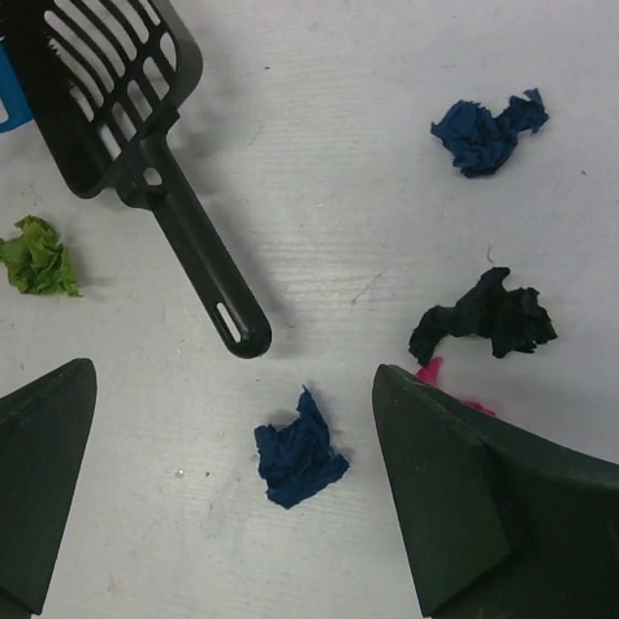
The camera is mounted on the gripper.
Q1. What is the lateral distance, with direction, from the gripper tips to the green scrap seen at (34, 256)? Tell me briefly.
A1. 11.2 centimetres to the left, approximately.

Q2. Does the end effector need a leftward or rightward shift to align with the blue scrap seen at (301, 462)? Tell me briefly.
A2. My answer: right.

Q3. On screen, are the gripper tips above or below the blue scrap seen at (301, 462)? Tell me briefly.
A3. The gripper tips appear above the blue scrap seen at (301, 462) in the camera image.

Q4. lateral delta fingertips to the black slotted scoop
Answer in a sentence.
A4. That's 6.9 centimetres to the left.

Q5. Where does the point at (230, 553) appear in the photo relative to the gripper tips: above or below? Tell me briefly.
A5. In the photo, the point at (230, 553) is below the gripper tips.

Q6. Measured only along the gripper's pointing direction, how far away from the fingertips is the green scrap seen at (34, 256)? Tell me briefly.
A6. Estimated 12.1 centimetres.

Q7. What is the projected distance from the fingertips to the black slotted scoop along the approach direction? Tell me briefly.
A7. Looks like 20.1 centimetres.

